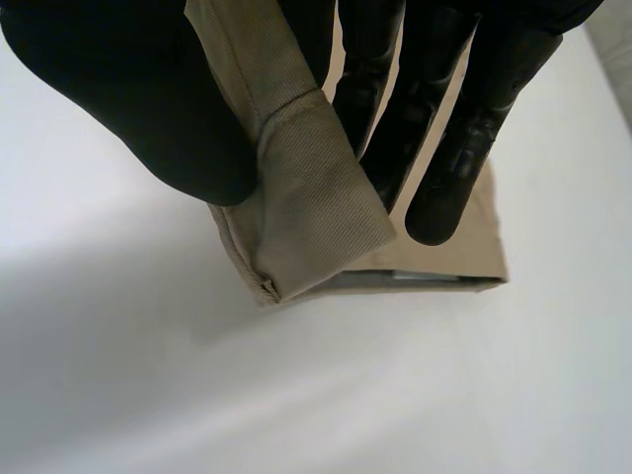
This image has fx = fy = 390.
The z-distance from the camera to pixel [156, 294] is 22.5 cm.
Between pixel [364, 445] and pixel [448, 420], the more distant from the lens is pixel [448, 420].
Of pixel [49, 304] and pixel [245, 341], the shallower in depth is pixel [49, 304].
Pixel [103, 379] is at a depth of 20.3 cm.
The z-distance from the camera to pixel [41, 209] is 20.9 cm.
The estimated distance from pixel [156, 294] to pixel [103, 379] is 5.1 cm.
